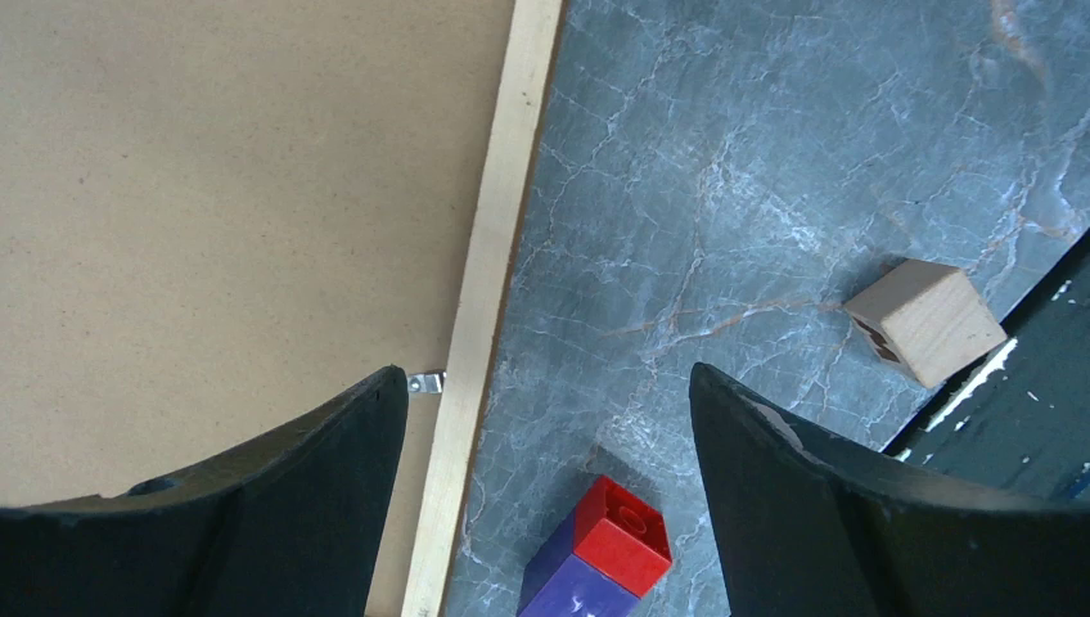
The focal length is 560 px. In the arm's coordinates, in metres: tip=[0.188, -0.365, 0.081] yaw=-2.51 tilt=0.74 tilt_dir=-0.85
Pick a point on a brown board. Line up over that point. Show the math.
Brown board: at (232, 193)
Spot straight below the gripper: (563, 331)
Gap right in the picture: about -0.129 m
Gap up in the picture: about 0.055 m
Picture right, in the arm's axes = (cos(yaw), sin(yaw)) = (cos(-2.51), sin(-2.51)) = (-0.807, -0.590)
Picture up, in the arm's axes = (-sin(yaw), cos(yaw)) = (0.590, -0.807)
Move = gap right * picture right + gap up * picture up = -0.129 * (-0.807, -0.590) + 0.055 * (0.590, -0.807) = (0.137, 0.032) m
Target = tip + move = (0.188, -0.365) + (0.137, 0.032) = (0.325, -0.333) m
Length of the move = sqrt(0.137^2 + 0.032^2) = 0.141 m
Lined up to begin with (within 0.02 m)? 0.141 >= 0.02, so no
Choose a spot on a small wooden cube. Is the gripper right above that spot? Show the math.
Small wooden cube: at (926, 321)
Spot straight below the gripper: (563, 331)
Gap right in the picture: about 0.119 m
Gap up in the picture: about 0.009 m
Picture right, in the arm's axes = (cos(yaw), sin(yaw)) = (cos(-2.51), sin(-2.51)) = (-0.807, -0.590)
Picture up, in the arm's axes = (-sin(yaw), cos(yaw)) = (0.590, -0.807)
Move = gap right * picture right + gap up * picture up = 0.119 * (-0.807, -0.590) + 0.009 * (0.590, -0.807) = (-0.091, -0.077) m
Target = tip + move = (0.188, -0.365) + (-0.091, -0.077) = (0.097, -0.442) m
Length of the move = sqrt((-0.091)^2 + (-0.077)^2) = 0.119 m
Lined up (within 0.02 m)? 0.119 >= 0.02, so no
